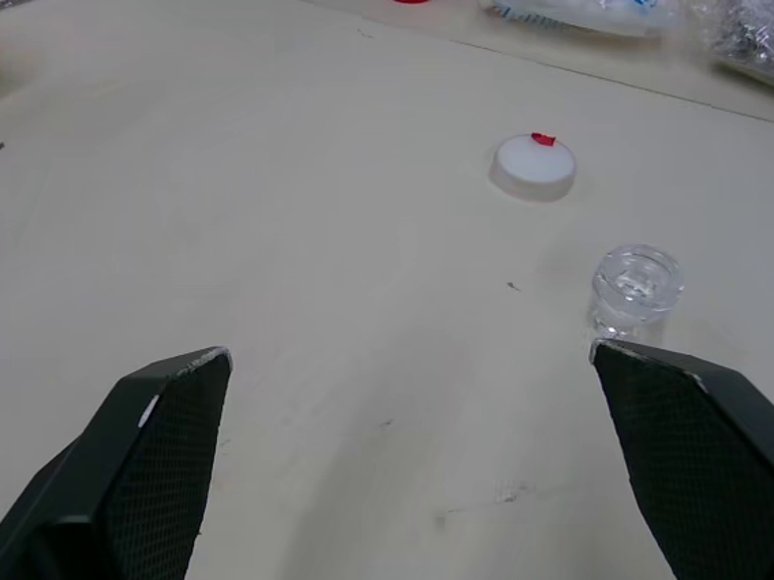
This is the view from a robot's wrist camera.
Can you estimate how wide the cap at (533, 164) actually is in centimeters? A rough figure will do. Answer: Around 4cm across.
Tell me the distance from the viewpoint to the cap at (533, 164). Report lengths in centimeters. A rough figure will do. Answer: Approximately 25cm.
